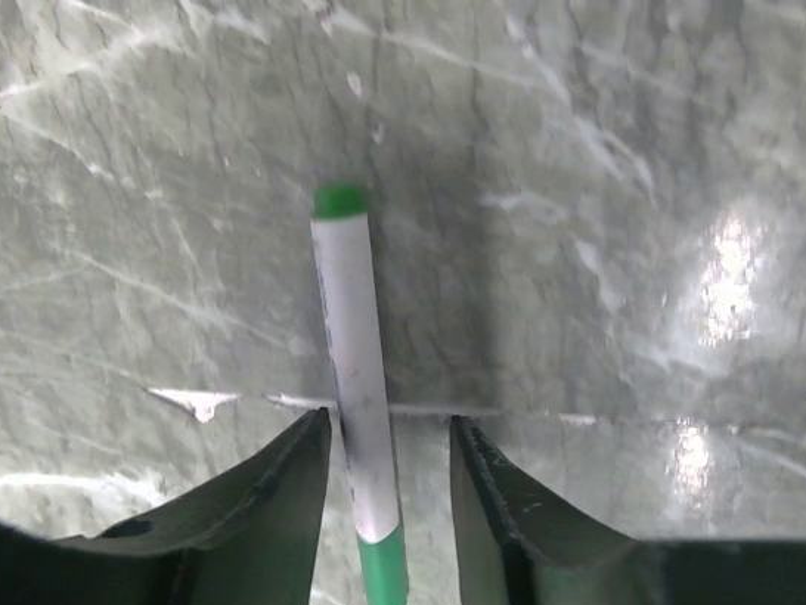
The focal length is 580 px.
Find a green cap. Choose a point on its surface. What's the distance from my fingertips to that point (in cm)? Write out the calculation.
Where the fingertips would meet: pixel (389, 426), depth ~ 14.9 cm
Green cap: pixel (381, 579), depth ~ 15.6 cm
Ahead = object depth - fingertip depth = 15.6 - 14.9 = 0.7 cm
Right of the fingertips ~ -0.3 cm
Down from the fingertips ~ 4.2 cm
Total distance = sqrt(ahead**2 + right**2 + down**2) = sqrt(0.7**2 + (-0.3)**2 + 4.2**2) = 4.3 cm
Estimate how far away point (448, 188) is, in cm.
13.1
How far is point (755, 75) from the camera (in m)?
0.113
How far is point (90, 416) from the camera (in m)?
0.173
